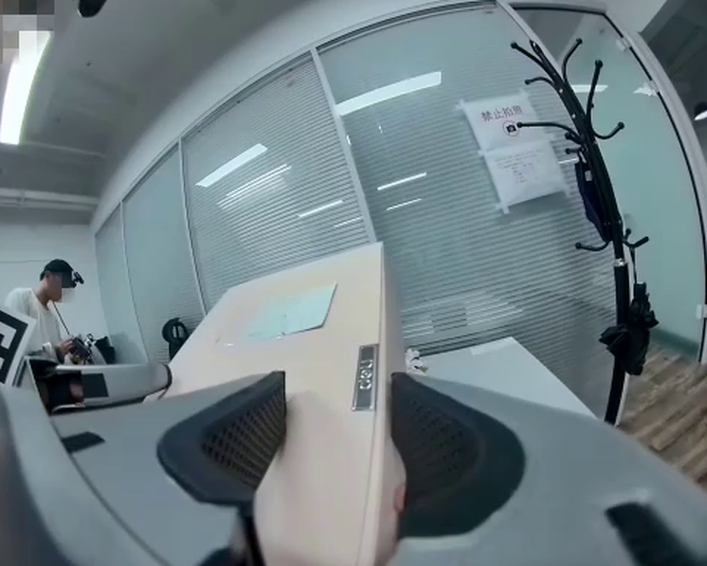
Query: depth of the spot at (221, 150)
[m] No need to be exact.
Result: 1.04 m
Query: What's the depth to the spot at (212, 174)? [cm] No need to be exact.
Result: 107 cm
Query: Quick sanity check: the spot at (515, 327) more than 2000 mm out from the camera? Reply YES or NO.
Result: NO
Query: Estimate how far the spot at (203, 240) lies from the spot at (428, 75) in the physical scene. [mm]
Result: 1469 mm
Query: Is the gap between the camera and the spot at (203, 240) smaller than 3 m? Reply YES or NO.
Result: YES
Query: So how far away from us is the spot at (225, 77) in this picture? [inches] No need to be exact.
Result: 39 in
